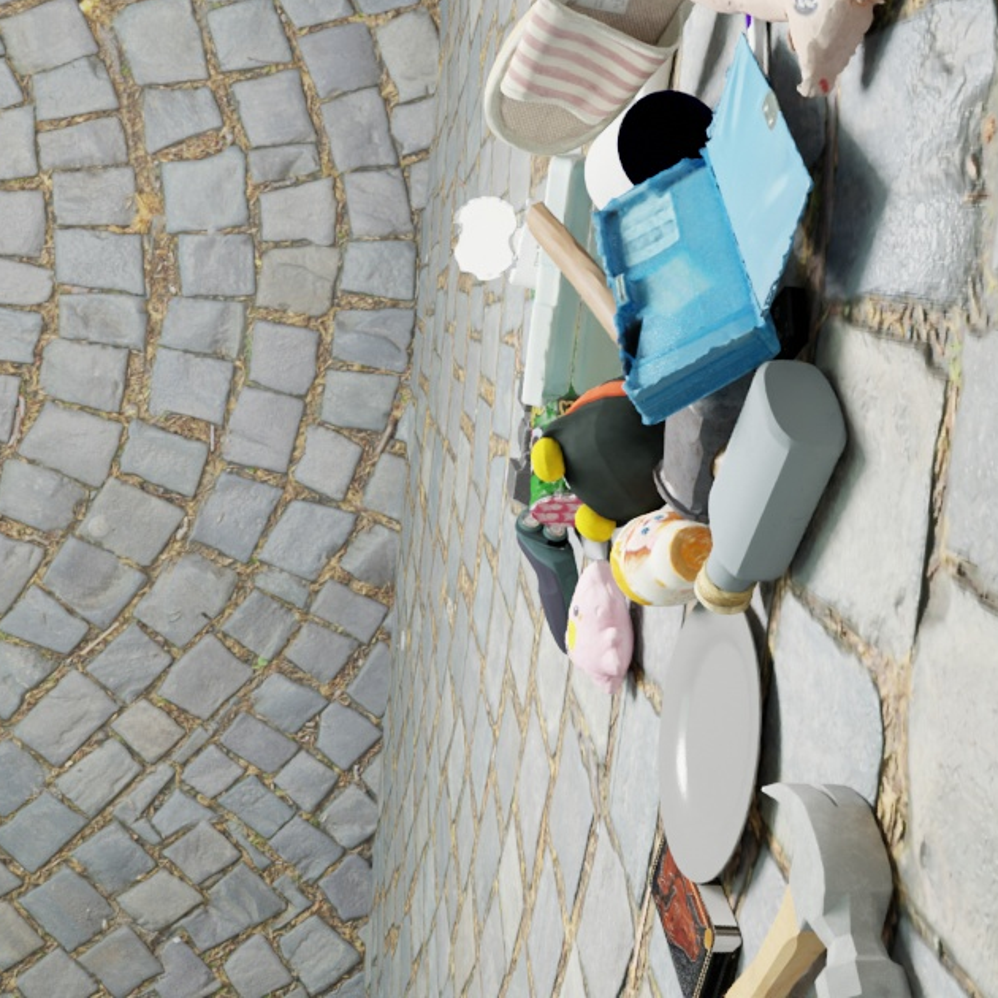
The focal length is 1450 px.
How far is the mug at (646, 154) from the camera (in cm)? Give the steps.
Edges: (584, 173), (711, 109)
Actual span parallel to the image plane ~ 10.1 cm
Span in the image = sqrt((711 - 584)**2 + (173 - 109)**2) = 142 px
Distance from the camera = focal length * actual span / span in the image = 1450 * 10.1 / 142 = 103.1 cm
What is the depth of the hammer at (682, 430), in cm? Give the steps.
Edges: (540, 202), (697, 519)
Actual span parallel to the image plane ~ 23.5 cm
Span in the image = sqrt((697 - 540)**2 + (519 - 202)**2) = 354 px
Distance from the camera = focal length * actual span / span in the image = 1450 * 23.5 / 354 = 96.3 cm
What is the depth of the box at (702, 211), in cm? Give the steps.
Edges: (743, 39), (645, 422)
Actual span parallel to the image plane ~ 23.4 cm
Span in the image = sqrt((743 - 645)**2 + (422 - 39)**2) = 395 px
Distance from the camera = focal length * actual span / span in the image = 1450 * 23.4 / 395 = 85.9 cm
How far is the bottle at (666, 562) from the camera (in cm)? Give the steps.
Edges: (609, 556), (708, 556)
Actual span parallel to the image plane ~ 6.4 cm
Span in the image = 708 - 609 = 99 px
Distance from the camera = focal length * actual span / span in the image = 1450 * 6.4 / 99 = 93.7 cm
